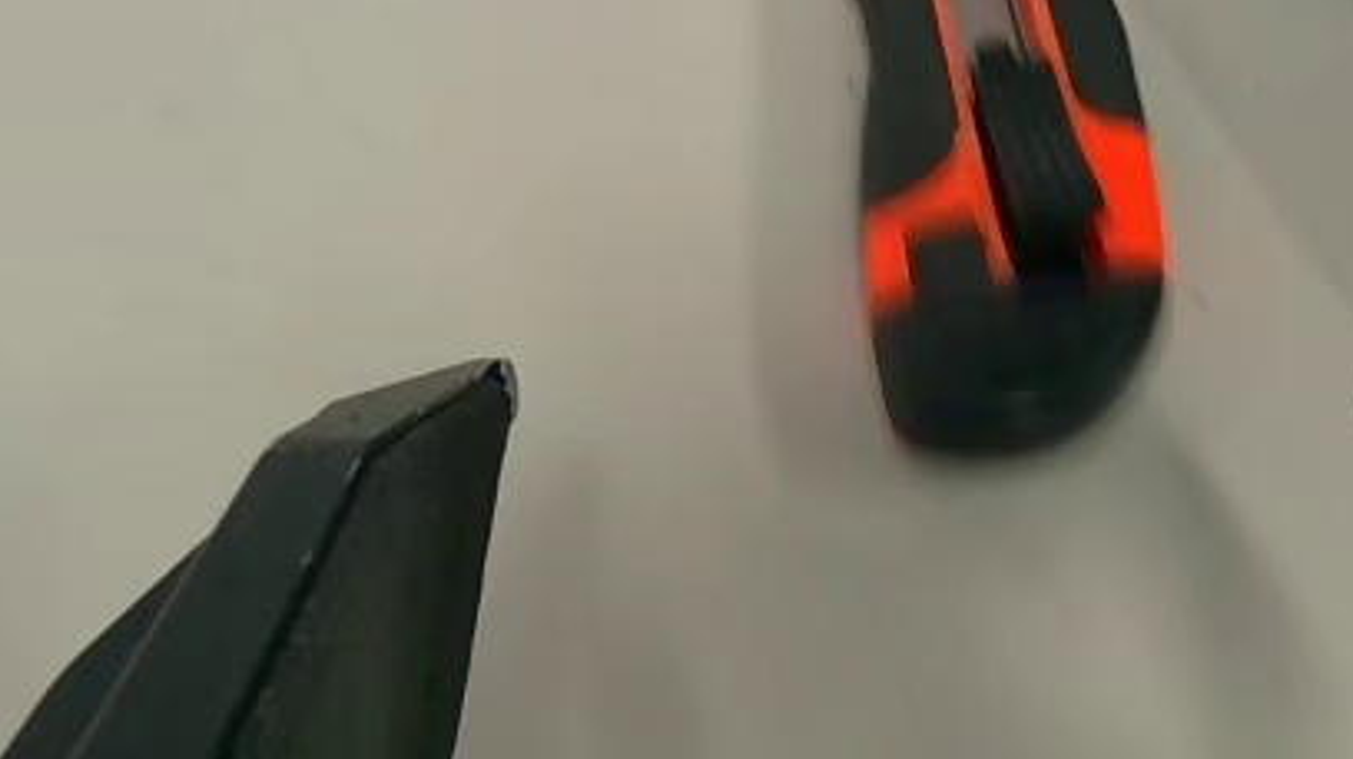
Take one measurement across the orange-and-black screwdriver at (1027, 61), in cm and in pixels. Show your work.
True span ≈ 3.4 cm
Endpoints: (873, 69), (1128, 57)
Span in pixels = √((1128 - 873)² + (69 - 57)²) = 255 px
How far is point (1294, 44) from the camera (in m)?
0.19
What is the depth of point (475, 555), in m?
0.10
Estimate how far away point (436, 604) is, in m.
0.09
